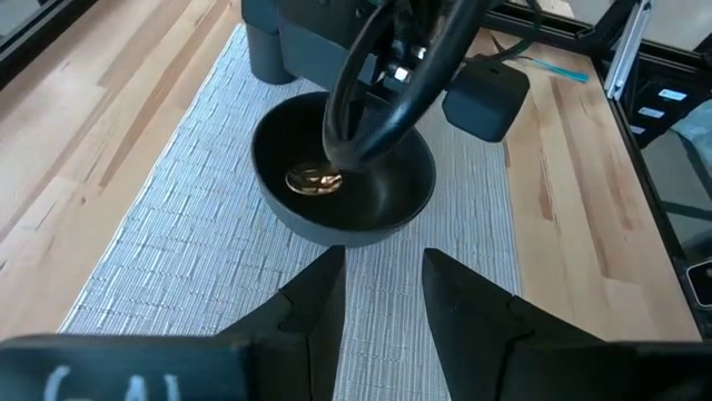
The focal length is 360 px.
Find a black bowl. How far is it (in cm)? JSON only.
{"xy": [349, 217], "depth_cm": 34.3}
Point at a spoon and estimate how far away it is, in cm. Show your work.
Pixel: (313, 178)
Endpoints: (285, 179), (342, 179)
Span in pixels = 342 - 285 = 57 px
Real span ≈ 5.5 cm
Depth = focal length × real span / span in pixels = 360 × 5.5 / 57 = 34.7 cm
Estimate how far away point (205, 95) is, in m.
0.406
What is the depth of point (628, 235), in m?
0.419
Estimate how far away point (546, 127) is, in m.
0.499
